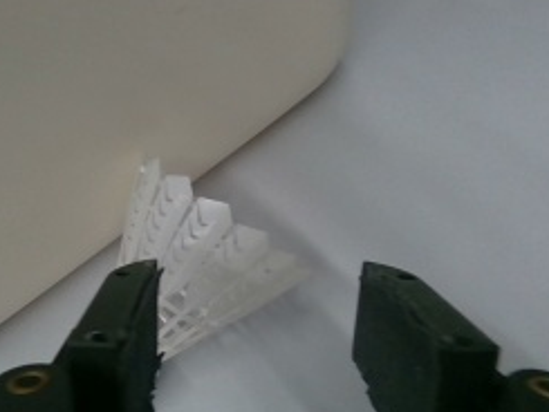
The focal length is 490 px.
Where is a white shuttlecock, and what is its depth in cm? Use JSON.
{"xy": [229, 274], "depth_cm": 13.3}
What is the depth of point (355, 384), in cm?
15.3
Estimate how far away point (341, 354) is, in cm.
15.8
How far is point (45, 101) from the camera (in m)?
0.128
